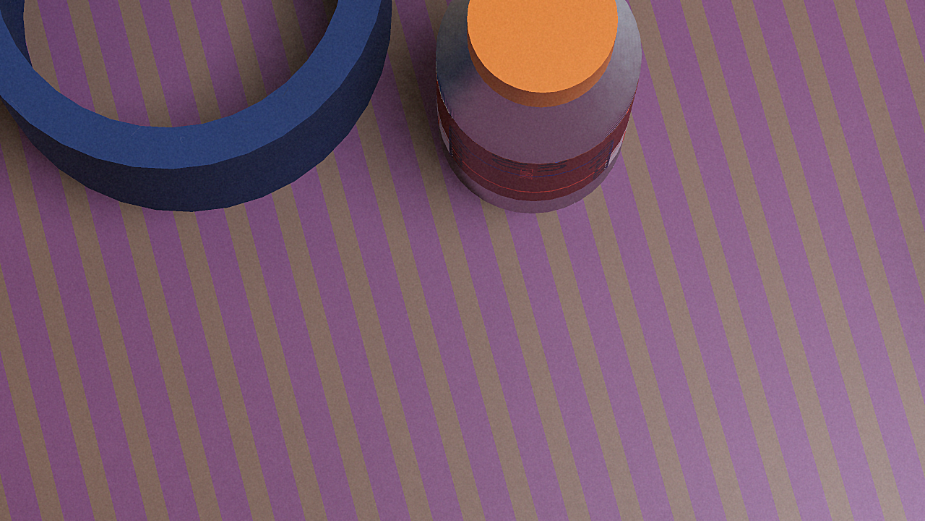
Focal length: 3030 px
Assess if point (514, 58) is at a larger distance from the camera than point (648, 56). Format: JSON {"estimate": false}
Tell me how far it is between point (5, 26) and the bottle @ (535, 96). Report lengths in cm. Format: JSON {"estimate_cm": 12.2}
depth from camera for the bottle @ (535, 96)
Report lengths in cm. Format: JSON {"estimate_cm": 60.4}
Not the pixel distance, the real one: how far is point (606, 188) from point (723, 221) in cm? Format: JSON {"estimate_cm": 2.7}
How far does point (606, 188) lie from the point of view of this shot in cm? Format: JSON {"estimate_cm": 69.1}
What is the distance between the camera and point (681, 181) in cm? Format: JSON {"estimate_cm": 69.2}
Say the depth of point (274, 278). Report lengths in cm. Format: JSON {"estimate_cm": 68.8}
